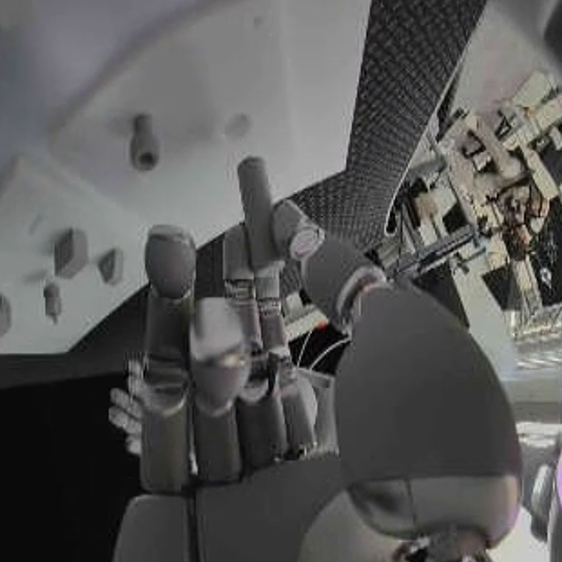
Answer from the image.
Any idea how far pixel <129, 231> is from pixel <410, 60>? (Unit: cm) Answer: 22.2 centimetres
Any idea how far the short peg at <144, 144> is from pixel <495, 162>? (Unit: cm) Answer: 275.4 centimetres
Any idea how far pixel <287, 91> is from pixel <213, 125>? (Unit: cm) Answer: 4.4 centimetres
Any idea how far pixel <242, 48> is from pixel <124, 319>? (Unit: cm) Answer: 29.9 centimetres
